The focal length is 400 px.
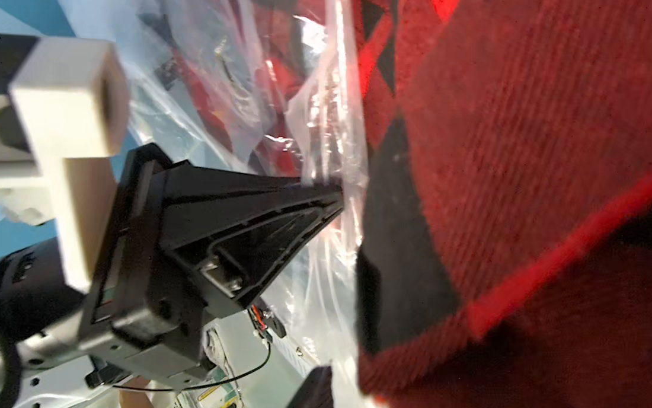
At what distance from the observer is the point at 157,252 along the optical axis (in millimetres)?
189

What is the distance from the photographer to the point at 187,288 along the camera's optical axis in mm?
205

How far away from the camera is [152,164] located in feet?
0.740

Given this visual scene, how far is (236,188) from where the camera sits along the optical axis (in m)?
0.204

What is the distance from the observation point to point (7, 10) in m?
0.619

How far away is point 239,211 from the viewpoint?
19.8 centimetres

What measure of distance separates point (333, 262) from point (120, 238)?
11.0 cm

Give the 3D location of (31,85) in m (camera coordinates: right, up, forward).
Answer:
(-0.087, 0.034, 0.140)

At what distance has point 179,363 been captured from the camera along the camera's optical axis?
0.200 meters

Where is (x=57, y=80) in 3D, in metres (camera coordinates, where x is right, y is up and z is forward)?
(-0.082, 0.037, 0.144)

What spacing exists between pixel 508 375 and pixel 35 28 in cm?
75.9

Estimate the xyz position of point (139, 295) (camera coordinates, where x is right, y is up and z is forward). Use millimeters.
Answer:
(-69, -32, 176)

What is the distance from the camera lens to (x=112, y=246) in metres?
0.194

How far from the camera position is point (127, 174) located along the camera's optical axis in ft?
0.735

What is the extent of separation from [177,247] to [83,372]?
298 millimetres
